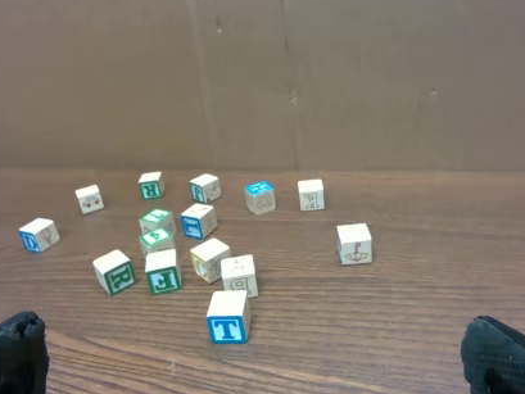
sideways offset of the pale cube at pixel (352, 234) from fingertips (centimetres; count right as positive) = 8
the pale cube at pixel (352, 234) depth value (centimetres) = 41
